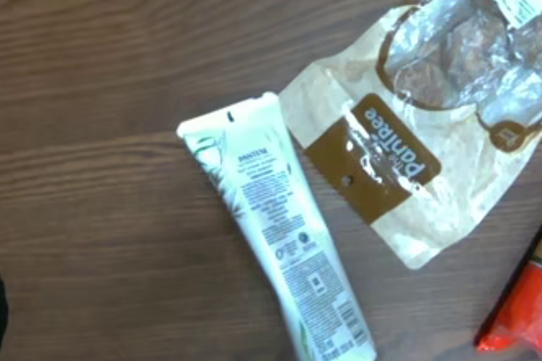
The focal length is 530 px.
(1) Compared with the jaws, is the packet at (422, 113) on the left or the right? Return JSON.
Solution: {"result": "right"}
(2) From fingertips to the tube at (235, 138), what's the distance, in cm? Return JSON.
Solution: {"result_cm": 26.6}
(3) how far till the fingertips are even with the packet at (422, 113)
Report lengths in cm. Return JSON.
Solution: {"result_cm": 24.2}
